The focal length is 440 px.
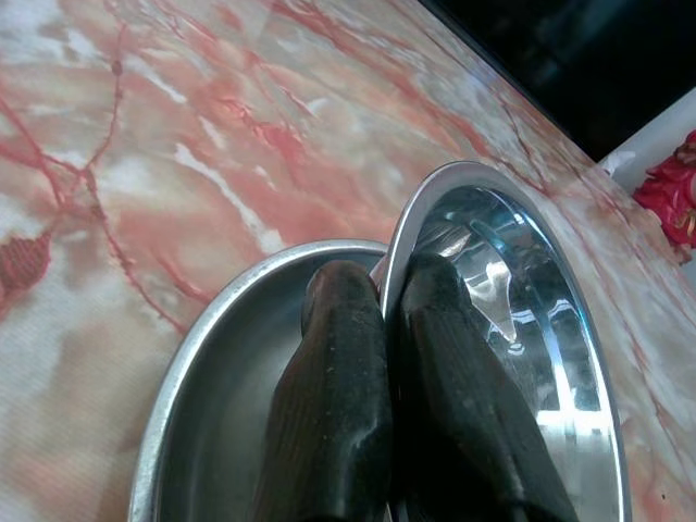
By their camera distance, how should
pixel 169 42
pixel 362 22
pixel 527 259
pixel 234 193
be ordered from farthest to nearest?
pixel 362 22 → pixel 169 42 → pixel 234 193 → pixel 527 259

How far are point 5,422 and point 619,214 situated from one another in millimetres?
726

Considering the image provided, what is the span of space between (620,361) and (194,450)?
13.83 inches

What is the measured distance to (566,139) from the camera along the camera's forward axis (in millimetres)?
751

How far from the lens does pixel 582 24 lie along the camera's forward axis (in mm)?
1124

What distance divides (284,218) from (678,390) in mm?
384

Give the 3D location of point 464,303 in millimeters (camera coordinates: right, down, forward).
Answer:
(21, 8, 82)

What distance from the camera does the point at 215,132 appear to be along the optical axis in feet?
0.779

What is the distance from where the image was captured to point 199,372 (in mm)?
125

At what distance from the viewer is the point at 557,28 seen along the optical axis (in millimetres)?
1146

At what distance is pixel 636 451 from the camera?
0.953ft

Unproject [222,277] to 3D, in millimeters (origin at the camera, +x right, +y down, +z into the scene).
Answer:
(-55, 8, 185)

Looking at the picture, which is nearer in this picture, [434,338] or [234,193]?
[434,338]

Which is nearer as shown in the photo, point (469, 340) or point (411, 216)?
point (469, 340)

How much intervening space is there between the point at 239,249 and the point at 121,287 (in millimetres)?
55

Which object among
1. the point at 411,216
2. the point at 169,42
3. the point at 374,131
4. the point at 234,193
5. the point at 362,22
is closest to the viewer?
the point at 411,216

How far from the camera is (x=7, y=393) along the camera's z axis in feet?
0.400

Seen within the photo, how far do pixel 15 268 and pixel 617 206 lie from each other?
2.457 ft

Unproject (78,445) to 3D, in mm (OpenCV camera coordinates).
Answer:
(-77, 52, 124)

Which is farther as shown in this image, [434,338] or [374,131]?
[374,131]

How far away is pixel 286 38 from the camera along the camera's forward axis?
1.168ft

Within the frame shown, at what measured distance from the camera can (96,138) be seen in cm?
19.1

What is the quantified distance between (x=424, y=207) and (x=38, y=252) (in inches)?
5.14
